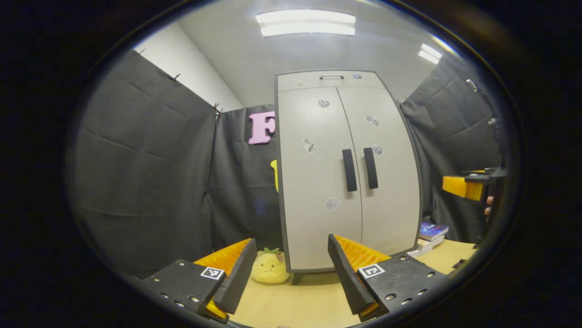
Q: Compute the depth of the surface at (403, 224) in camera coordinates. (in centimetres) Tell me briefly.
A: 37 centimetres or so.
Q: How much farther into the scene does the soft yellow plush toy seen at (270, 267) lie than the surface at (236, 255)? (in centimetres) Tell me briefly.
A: Around 42 centimetres deeper.
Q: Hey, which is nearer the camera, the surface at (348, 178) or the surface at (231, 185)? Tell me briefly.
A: Going with the surface at (348, 178).
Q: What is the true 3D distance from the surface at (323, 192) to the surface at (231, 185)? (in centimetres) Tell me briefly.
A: They're about 81 centimetres apart.
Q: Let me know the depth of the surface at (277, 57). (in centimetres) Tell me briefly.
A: I'd say 165 centimetres.
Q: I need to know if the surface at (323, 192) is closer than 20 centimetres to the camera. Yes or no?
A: no
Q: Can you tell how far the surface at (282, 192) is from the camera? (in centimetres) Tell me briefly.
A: The camera is 49 centimetres from the surface at (282, 192).
